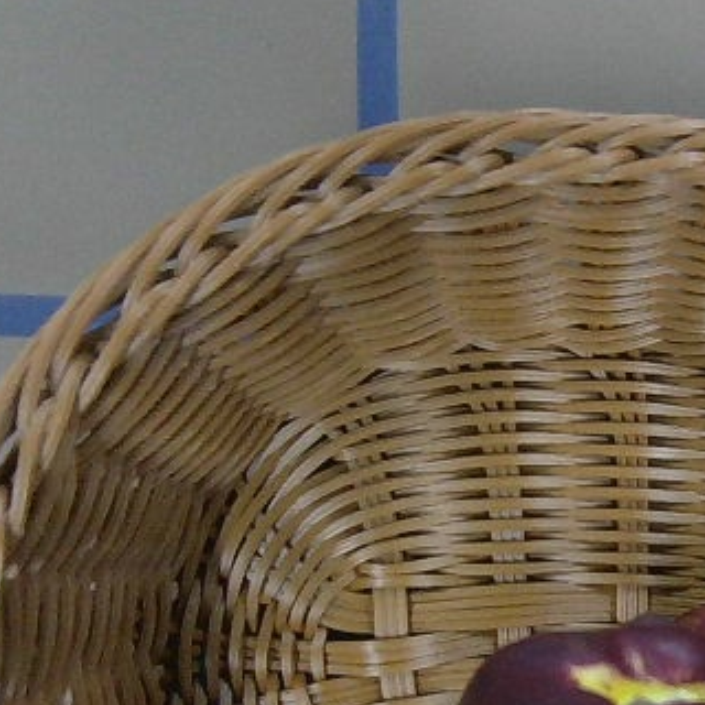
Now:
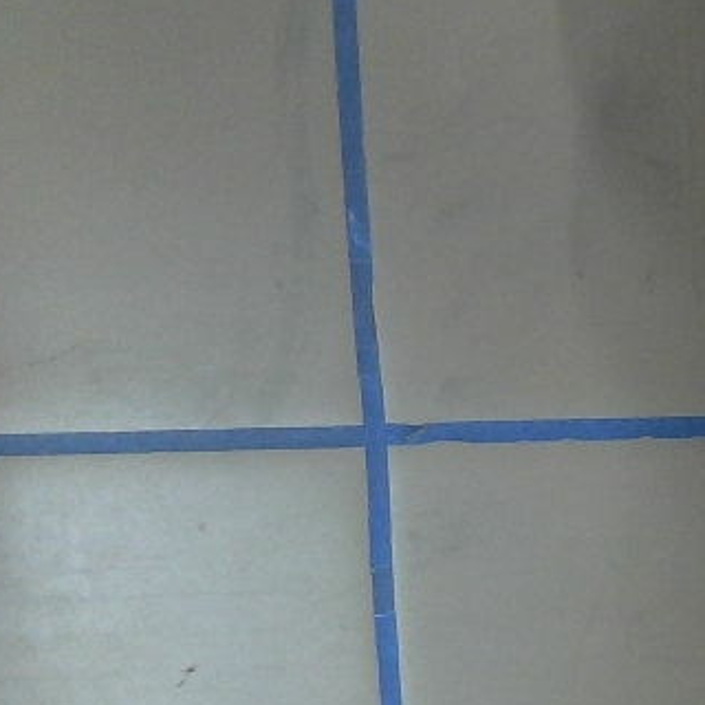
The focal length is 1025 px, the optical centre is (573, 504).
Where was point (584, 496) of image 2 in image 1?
out of view
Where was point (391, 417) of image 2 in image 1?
out of view
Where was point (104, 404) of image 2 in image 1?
out of view
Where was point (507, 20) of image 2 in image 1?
out of view
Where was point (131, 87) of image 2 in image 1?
out of view
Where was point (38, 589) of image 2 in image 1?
out of view
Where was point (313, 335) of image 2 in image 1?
out of view
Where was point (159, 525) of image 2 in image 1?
out of view
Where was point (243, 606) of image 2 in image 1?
out of view
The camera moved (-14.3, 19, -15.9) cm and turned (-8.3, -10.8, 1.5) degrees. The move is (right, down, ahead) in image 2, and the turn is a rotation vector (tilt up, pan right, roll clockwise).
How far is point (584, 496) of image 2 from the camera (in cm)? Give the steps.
Same point in image 1: out of view, so can't triangulate
Estimated depth ≈ 46.5 cm
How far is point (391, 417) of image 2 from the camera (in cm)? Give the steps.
Same point in image 1: out of view, so can't triangulate
Estimated depth ≈ 45.6 cm
